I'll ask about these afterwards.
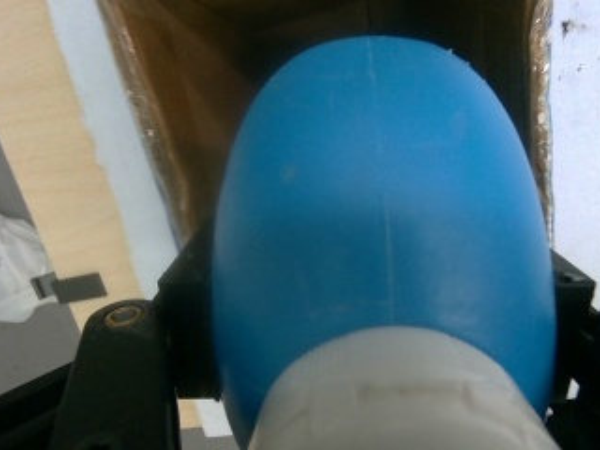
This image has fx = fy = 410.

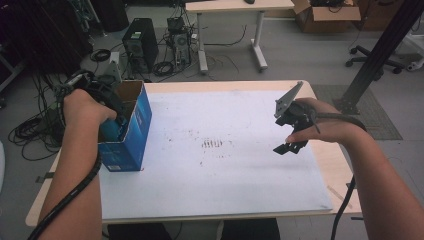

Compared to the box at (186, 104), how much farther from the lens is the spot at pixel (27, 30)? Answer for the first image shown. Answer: Something like 15.5 centimetres.
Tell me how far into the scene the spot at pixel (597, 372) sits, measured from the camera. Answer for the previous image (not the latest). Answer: 6.7 centimetres, roughly.
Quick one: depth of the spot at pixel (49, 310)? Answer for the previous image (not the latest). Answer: Roughly 114.0 centimetres.
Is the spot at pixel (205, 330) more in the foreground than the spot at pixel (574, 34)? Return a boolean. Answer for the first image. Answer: True
